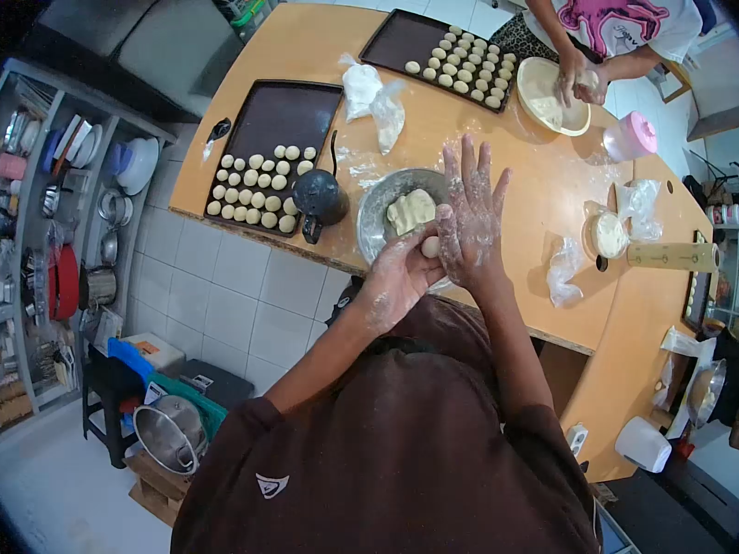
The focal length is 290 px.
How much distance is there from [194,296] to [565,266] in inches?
64.67

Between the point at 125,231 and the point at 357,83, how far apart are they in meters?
1.537

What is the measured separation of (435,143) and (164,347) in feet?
5.280

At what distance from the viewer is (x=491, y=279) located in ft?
1.023

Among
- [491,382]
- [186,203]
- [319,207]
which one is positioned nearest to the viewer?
[491,382]

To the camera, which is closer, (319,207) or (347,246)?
(319,207)

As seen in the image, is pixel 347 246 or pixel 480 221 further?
pixel 347 246

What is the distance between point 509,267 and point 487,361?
27.5 cm

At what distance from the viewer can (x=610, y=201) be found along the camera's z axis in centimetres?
54.3

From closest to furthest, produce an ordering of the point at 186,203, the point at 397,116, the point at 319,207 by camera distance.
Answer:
the point at 319,207 < the point at 397,116 < the point at 186,203

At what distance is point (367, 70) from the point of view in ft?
1.690

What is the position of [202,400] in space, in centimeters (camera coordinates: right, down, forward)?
(-70.5, 50.7, 96.0)

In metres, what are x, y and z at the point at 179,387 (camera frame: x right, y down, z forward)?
(-0.843, 0.474, 0.980)

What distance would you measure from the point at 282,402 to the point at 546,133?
790 mm

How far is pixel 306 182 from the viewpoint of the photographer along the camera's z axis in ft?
1.510

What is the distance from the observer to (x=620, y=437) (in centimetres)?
57.4

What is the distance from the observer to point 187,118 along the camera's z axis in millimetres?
1383

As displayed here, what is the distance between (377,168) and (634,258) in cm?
72.4

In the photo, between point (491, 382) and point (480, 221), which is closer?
point (480, 221)

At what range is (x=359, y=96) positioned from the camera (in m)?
0.532

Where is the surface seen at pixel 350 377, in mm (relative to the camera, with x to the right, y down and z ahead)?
(-23, 117, 316)

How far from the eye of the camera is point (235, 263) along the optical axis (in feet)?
4.413

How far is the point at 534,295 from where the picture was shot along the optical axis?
0.566m
